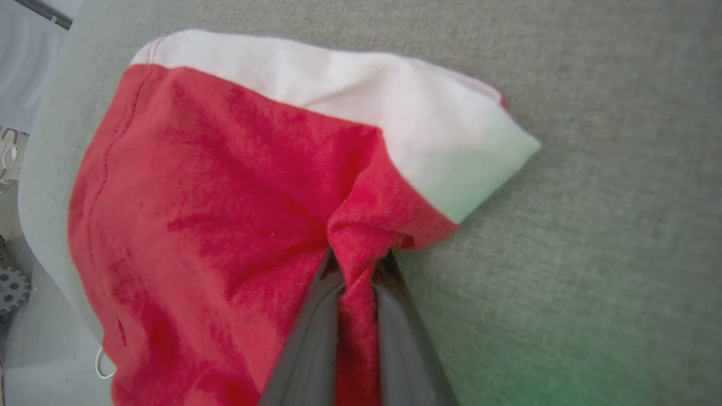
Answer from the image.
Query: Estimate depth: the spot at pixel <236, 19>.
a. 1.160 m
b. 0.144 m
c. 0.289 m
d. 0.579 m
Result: b
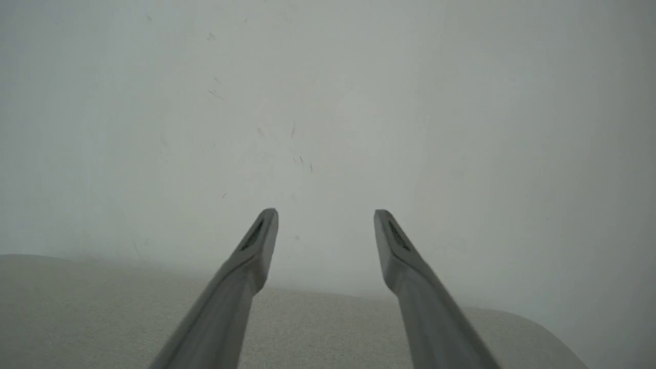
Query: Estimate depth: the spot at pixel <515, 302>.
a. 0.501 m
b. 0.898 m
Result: a
